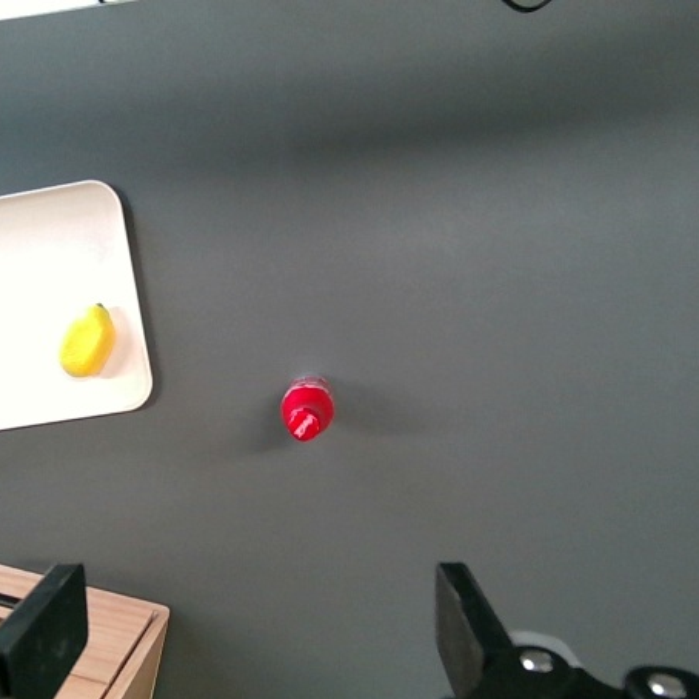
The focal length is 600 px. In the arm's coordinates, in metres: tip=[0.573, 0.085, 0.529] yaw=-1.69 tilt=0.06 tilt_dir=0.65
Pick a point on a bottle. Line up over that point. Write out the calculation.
Bottle: pixel (307, 404)
Spot straight below the gripper: (303, 383)
Offset right in the image ≈ 0.005 m
Offset up in the image ≈ -0.014 m
Image right, in the arm's axes = (cos(yaw), sin(yaw)) = (cos(-1.69), sin(-1.69)) = (-0.119, -0.993)
Image up, in the arm's axes = (-sin(yaw), cos(yaw)) = (0.993, -0.119)
Move = offset right × image right + offset up × image up = 0.005 × (-0.119, -0.993) + (-0.014) × (0.993, -0.119) = (-0.014, -0.003) m
Goal = tip + move = (0.573, 0.085) + (-0.014, -0.003) = (0.559, 0.082) m
Length of the move = √((-0.014)² + (-0.003)²) = 0.014 m
Already lined up (within 0.02 m)? 0.014 < 0.02, so yes
